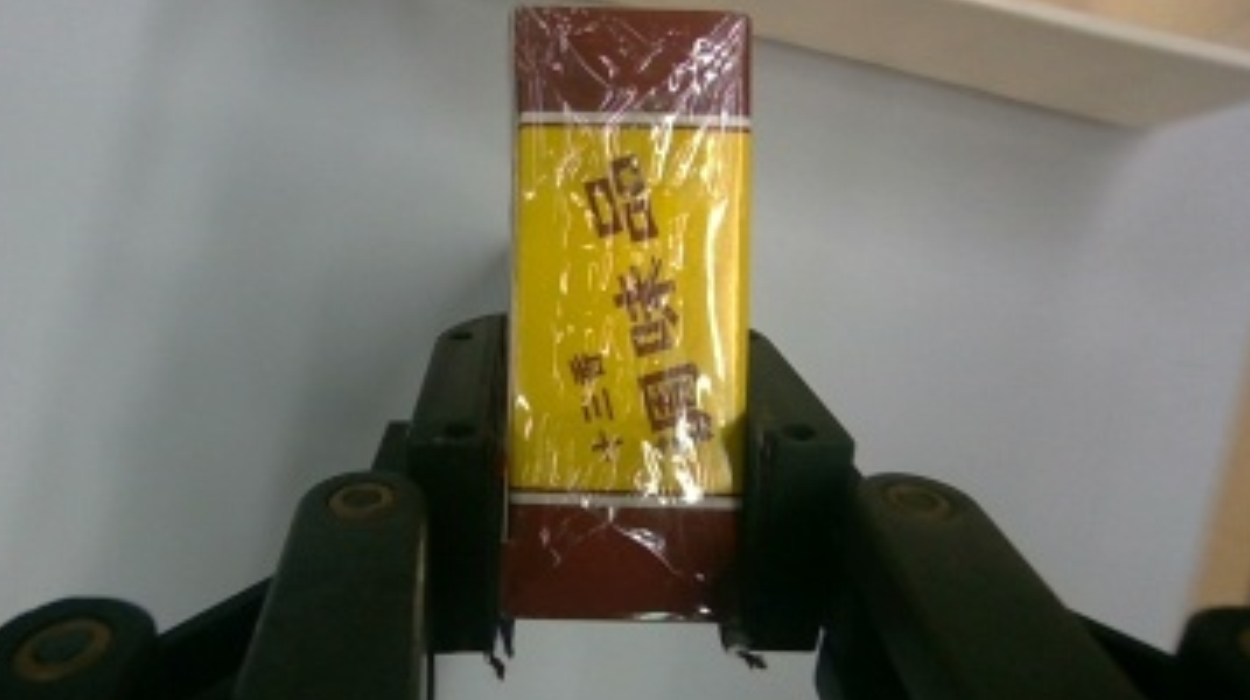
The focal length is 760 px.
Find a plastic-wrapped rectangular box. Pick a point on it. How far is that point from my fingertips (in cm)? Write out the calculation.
Where the fingertips would meet: at (590, 408), depth ≈ 11.4 cm
Plastic-wrapped rectangular box: at (632, 75), depth ≈ 8.1 cm
Ahead = object depth - fingertip depth = 8.1 - 11.4 = -3.3 cm
Right of the fingertips ≈ 0.2 cm
Down from the fingertips ≈ -3.8 cm
Total distance = √(ahead² + right² + down²) = √((-3.3)² + 0.2² + (-3.8)²) = 5.0 cm
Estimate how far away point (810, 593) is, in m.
0.078
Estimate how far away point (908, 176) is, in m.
0.195
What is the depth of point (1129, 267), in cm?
19.4
